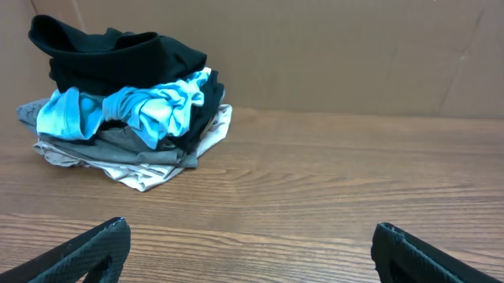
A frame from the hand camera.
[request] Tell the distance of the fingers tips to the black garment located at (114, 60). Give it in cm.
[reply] 30
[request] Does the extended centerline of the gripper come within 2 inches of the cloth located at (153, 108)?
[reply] Nope.
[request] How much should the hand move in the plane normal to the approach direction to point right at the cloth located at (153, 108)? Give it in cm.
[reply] left by 13, then down by 4
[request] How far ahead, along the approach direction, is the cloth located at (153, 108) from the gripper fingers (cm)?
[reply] 26
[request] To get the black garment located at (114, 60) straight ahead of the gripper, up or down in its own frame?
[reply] up
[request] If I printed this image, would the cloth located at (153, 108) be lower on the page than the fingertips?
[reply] Nope.
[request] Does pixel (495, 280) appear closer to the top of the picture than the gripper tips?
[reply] Nope.
